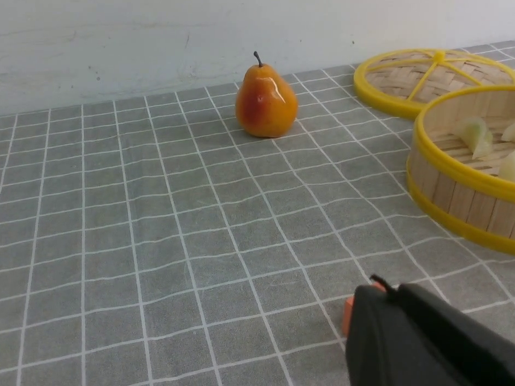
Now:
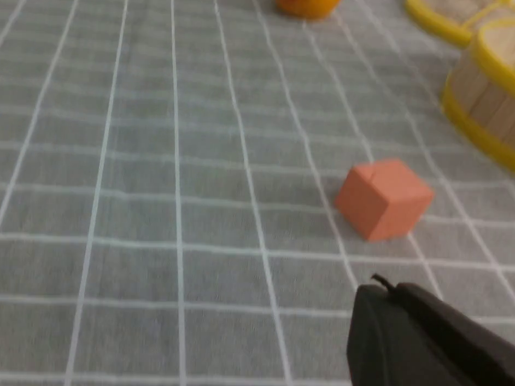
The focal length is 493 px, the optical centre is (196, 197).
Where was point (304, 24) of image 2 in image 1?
[273, 141]
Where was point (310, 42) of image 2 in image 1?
[283, 160]
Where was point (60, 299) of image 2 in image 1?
out of view
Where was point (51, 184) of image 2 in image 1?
[113, 385]
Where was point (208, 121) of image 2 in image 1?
[220, 276]
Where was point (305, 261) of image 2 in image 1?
out of view
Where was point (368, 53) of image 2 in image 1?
[334, 155]
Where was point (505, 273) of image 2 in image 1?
hidden
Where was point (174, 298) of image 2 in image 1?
out of view
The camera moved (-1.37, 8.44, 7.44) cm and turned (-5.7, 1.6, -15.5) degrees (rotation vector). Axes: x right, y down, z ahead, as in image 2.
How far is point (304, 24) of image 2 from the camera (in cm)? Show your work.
Match in image 1: (273, 141)
Lens distortion: small
With the camera's turn undone = (273, 141) rotated by (5.7, -1.6, 15.5) degrees = (279, 113)
Parallax in y = 113 - 24 = 89 px
Pixels from centre = 113 - 197 = -84 px
Depth = (focal length · move down - pixels from centre · move ahead) / parallax = (493 · 8.44 - (-84) · 7.44) / 89 = (4160.92 - (-624.96)) / 89 = 4785.88 / 89 = 53.8 cm
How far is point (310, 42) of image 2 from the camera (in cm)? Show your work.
Match in image 1: (283, 160)
Lens distortion: small
With the camera's turn undone = (283, 160) rotated by (5.7, -1.6, 15.5) degrees = (283, 134)
Parallax in y = 134 - 42 = 92 px
Pixels from centre = 134 - 197 = -63 px
Depth = (focal length · move down - pixels from centre · move ahead) / parallax = (493 · 8.44 - (-63) · 7.44) / 92 = (4160.92 - (-468.72)) / 92 = 4629.64 / 92 = 50.3 cm
